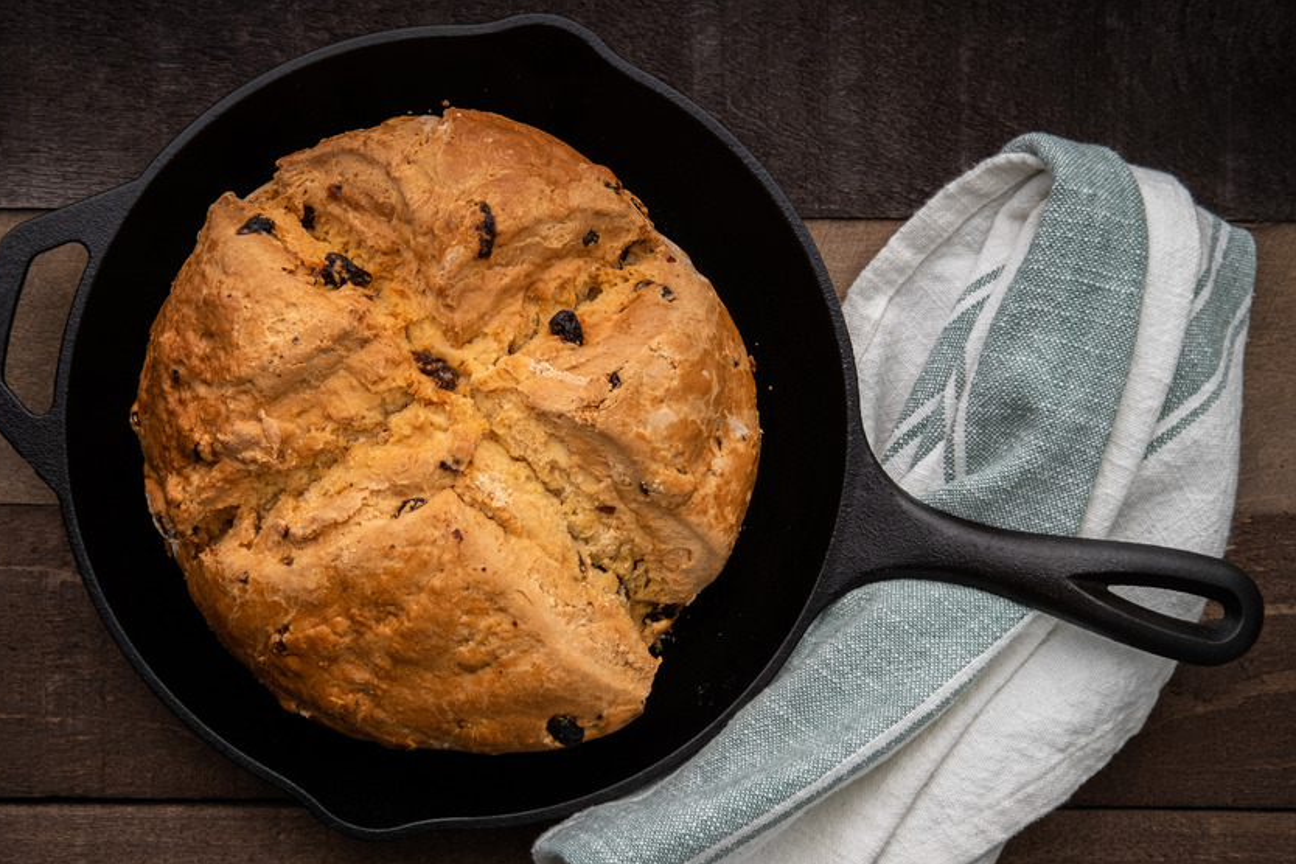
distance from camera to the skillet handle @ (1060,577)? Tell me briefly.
Close to 410 millimeters.
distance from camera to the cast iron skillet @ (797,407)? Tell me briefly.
Close to 484 millimeters.
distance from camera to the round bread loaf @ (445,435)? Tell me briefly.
Close to 394 millimeters.
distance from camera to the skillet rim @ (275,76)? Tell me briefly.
Close to 443 millimeters.
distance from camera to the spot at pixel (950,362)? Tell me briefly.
Close to 472 millimeters.
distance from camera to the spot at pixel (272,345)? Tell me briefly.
Close to 384 millimeters.
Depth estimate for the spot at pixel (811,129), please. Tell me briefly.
Somewhere near 503 millimeters.
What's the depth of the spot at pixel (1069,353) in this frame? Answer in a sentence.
The spot at pixel (1069,353) sits about 452 millimeters away.
